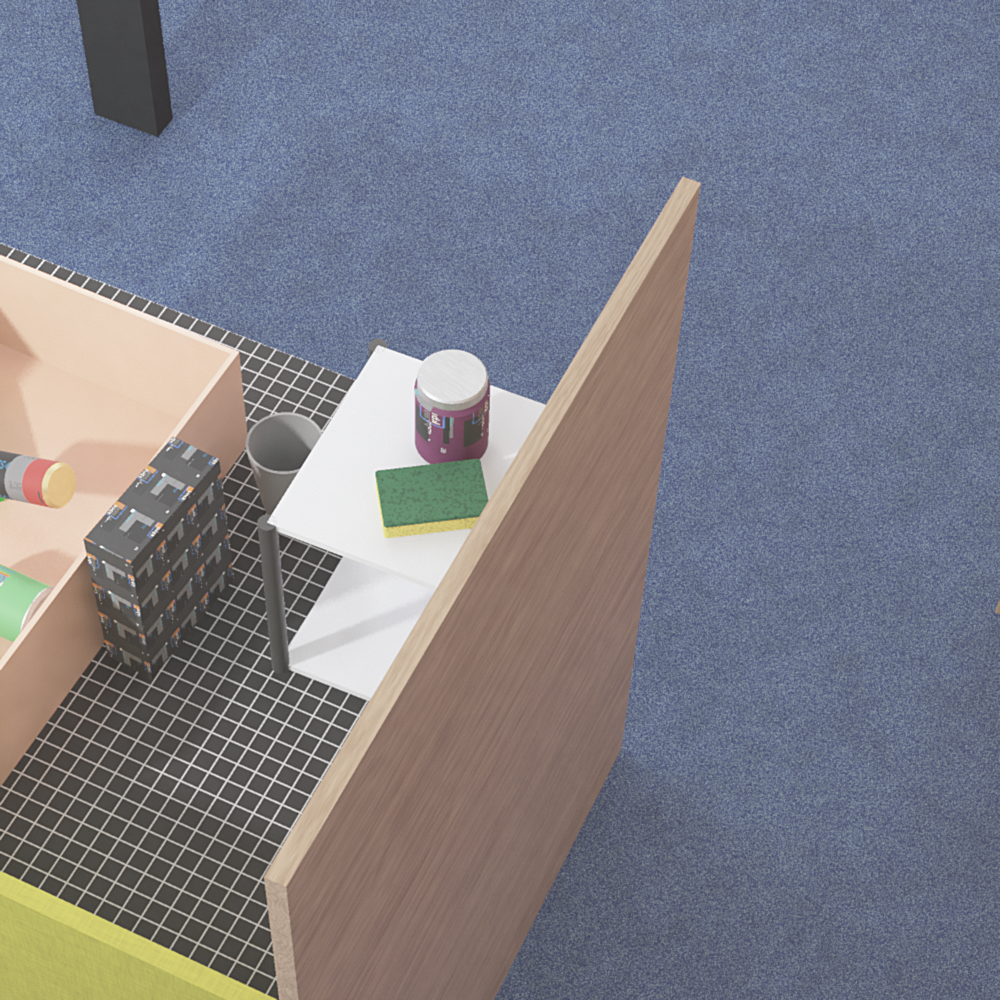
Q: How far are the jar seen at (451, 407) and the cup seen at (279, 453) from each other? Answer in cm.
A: 43 cm
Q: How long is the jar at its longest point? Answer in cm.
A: 12 cm
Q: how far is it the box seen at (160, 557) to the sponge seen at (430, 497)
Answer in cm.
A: 31 cm
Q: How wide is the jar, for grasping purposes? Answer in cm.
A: 8 cm
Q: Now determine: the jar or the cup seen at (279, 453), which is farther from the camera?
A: The cup
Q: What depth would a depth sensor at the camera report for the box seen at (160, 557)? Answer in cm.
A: 235 cm
